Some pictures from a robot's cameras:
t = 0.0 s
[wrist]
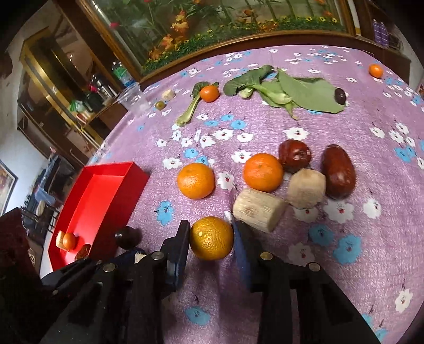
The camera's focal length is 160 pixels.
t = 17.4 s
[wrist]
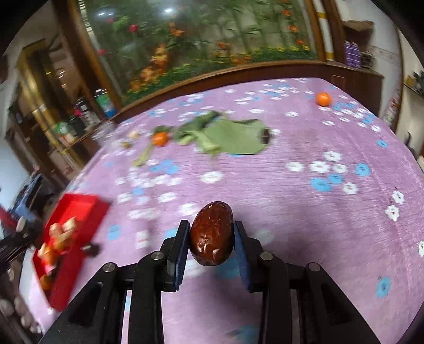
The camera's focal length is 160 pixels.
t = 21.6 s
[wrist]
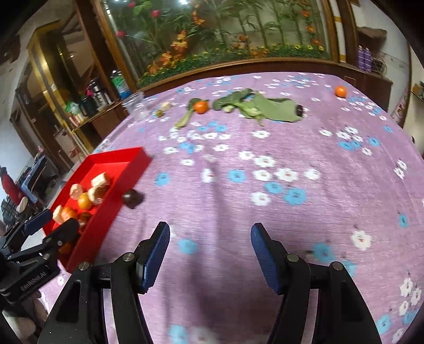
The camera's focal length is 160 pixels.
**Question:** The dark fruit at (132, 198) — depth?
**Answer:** 0.204 m.

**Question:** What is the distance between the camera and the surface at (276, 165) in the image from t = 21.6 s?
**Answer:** 0.196 m.

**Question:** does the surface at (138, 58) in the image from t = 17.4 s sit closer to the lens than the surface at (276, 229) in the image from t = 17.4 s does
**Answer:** No.

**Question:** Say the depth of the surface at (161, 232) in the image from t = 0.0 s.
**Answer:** 0.155 m.

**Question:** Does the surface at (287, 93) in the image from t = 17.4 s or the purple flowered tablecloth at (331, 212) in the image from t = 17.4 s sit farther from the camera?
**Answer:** The surface at (287, 93) in the image from t = 17.4 s.

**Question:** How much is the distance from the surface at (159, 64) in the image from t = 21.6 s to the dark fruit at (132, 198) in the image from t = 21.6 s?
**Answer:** 1.382 m.

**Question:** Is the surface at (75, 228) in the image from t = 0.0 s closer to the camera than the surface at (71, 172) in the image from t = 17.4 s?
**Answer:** Yes.

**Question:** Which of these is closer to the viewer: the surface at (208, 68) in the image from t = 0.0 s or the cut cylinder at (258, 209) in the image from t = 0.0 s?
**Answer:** The cut cylinder at (258, 209) in the image from t = 0.0 s.

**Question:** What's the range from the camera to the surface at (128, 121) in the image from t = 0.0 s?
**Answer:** 0.407 m.

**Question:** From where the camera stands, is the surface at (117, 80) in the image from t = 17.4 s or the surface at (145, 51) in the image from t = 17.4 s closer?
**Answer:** The surface at (145, 51) in the image from t = 17.4 s.

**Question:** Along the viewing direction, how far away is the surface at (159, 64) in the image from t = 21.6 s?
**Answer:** 1.064 m.

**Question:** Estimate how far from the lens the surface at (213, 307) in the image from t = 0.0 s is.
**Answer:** 0.097 m.

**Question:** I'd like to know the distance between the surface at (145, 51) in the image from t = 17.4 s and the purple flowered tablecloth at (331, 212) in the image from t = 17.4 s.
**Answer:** 1.466 m.

